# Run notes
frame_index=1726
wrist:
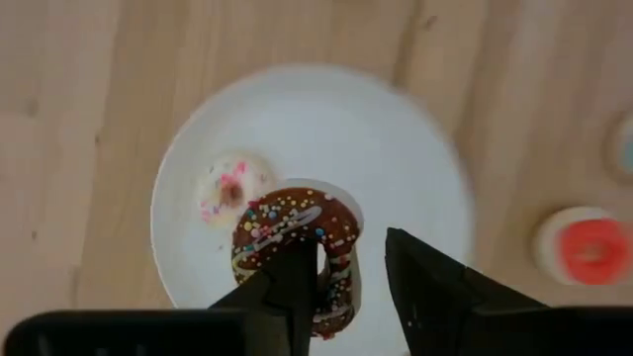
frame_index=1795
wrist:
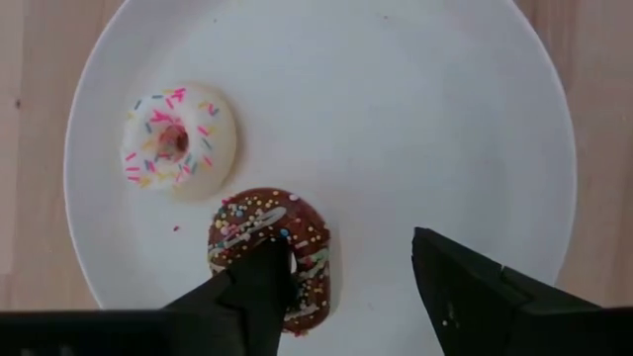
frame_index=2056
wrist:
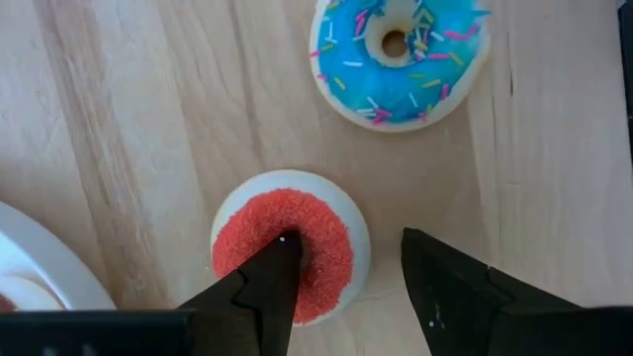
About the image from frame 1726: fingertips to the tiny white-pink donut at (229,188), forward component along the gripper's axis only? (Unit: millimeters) Looks like 94 millimetres.
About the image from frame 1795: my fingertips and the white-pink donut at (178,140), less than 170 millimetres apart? yes
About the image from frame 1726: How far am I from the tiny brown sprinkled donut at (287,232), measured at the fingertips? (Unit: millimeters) The fingertips are 26 millimetres from the tiny brown sprinkled donut at (287,232).
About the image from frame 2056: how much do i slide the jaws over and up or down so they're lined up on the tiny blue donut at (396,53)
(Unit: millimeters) Move 13 millimetres to the right and 59 millimetres up.
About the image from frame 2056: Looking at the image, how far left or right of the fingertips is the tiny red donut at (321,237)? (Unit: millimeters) Best guess: 9 millimetres to the left.
